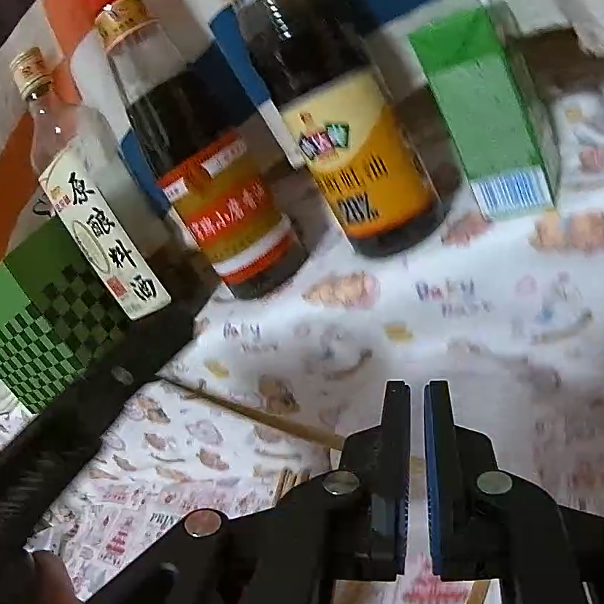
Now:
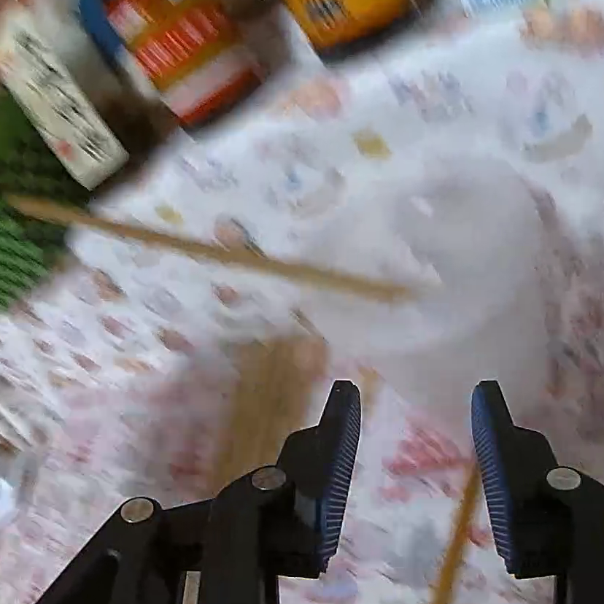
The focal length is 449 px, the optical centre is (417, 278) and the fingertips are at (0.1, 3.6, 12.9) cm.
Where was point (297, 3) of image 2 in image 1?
[330, 195]
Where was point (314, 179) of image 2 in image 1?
[347, 355]
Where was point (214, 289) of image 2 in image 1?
[253, 427]
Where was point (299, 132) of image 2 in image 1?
[334, 314]
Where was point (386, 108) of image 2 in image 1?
[412, 305]
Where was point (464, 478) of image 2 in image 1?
out of view
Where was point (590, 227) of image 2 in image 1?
[591, 396]
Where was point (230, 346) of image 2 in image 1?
[263, 471]
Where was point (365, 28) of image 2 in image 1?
[392, 224]
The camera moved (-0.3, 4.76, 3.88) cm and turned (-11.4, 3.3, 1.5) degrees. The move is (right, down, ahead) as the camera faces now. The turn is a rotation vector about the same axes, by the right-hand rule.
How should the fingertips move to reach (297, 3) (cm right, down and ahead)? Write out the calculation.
In image 1: (330, 195)
Lens distortion: too large to triangulate
Estimated depth ≈ 18.6 cm
Right of the camera ≈ -5.9 cm
Down from the camera ≈ -13.6 cm
From the fingertips = (right, down, depth) - fingertips = (-5.9, -13.6, 18.6) - (0.1, 3.6, 12.9) = (-6.0, -17.2, 5.7) cm
Would the fingertips close on that exact spot? no
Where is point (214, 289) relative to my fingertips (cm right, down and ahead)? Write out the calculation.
In image 1: (253, 427)
Lens distortion: too large to triangulate
Estimated depth ≈ 28.9 cm
Right of the camera ≈ -14.0 cm
Down from the camera ≈ 0.8 cm
From the fingertips = (right, down, depth) - fingertips = (-14.0, 0.8, 28.9) - (0.1, 3.6, 12.9) = (-14.1, -2.8, 16.0) cm
Would the fingertips close on that exact spot? no
